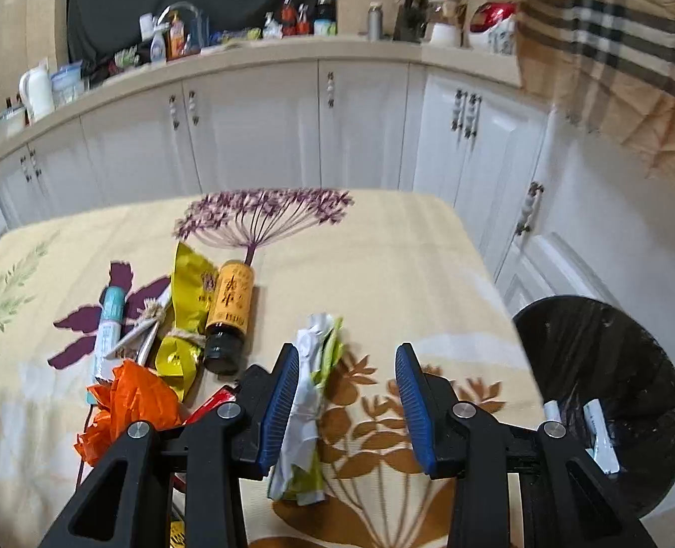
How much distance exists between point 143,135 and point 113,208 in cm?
76.1

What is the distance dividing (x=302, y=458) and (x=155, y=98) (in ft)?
3.597

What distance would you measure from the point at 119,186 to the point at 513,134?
1268mm

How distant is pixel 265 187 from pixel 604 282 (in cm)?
105.0

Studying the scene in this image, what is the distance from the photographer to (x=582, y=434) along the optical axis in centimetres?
25.2

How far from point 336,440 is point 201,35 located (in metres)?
1.578

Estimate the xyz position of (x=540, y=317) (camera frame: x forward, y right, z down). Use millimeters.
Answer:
(300, 234, 50)

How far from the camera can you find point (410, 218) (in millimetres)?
266

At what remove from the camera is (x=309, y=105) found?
0.895 meters

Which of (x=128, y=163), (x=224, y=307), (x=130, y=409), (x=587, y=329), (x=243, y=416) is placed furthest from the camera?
(x=128, y=163)

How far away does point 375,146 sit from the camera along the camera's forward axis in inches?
40.59

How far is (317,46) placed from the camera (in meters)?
0.747

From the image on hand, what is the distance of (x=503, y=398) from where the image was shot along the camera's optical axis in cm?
13.7

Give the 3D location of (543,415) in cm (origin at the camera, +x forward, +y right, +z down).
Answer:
(12.6, 11.0, 7.6)

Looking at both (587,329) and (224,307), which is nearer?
(224,307)

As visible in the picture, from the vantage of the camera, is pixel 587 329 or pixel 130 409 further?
pixel 587 329

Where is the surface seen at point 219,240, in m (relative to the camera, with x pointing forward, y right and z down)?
(0.249, -0.100, -0.028)

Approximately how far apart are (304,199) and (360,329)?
0.162 meters

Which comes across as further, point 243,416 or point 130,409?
point 130,409

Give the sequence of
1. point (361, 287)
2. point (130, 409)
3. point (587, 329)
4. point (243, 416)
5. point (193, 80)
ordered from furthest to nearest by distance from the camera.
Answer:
point (193, 80) > point (587, 329) > point (361, 287) > point (130, 409) > point (243, 416)

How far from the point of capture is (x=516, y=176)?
0.546 meters

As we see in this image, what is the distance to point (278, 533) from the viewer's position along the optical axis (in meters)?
0.095

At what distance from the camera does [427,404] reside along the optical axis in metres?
0.082
